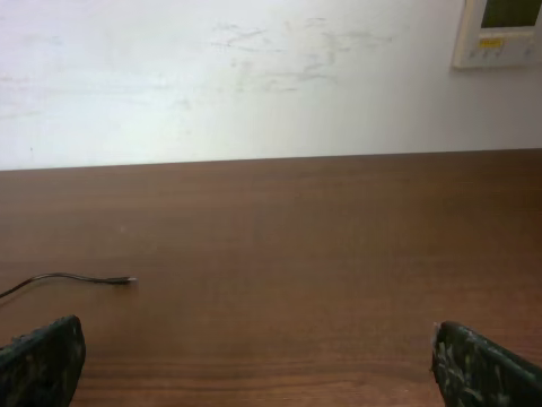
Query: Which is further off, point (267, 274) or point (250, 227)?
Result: point (250, 227)
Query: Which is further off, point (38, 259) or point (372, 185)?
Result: point (372, 185)
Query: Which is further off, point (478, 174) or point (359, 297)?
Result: point (478, 174)
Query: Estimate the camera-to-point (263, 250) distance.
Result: approximately 0.405 m
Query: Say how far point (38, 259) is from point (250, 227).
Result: approximately 0.239 m
